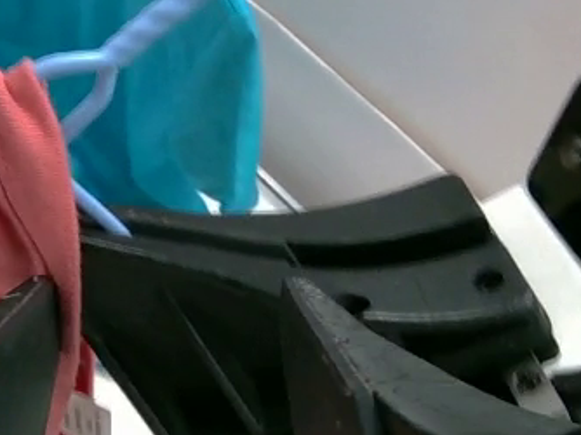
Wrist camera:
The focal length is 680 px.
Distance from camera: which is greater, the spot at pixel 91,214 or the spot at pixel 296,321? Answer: Probably the spot at pixel 91,214.
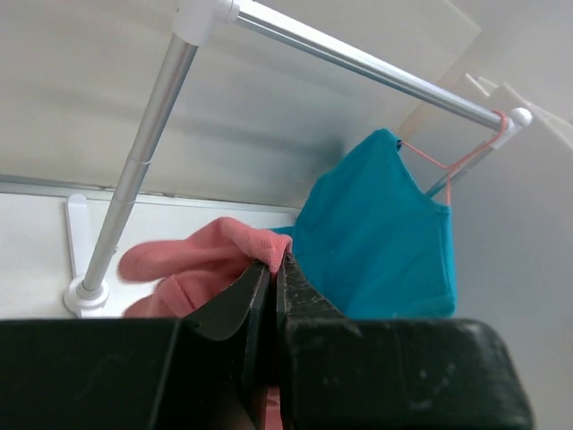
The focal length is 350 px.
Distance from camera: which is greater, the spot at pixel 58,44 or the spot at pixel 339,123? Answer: Probably the spot at pixel 339,123.
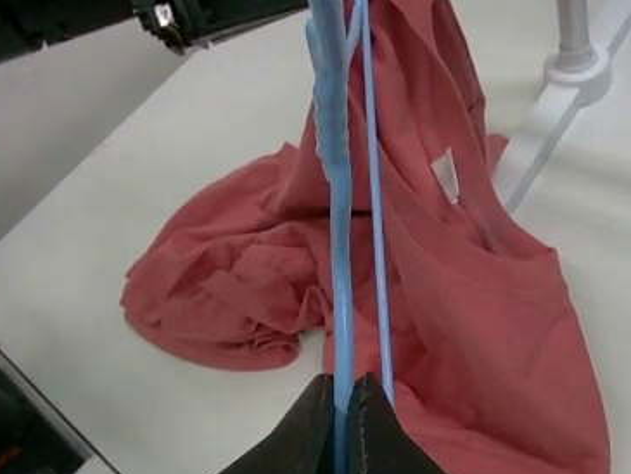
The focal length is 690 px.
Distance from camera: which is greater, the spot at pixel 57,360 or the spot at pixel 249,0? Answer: Probably the spot at pixel 57,360.
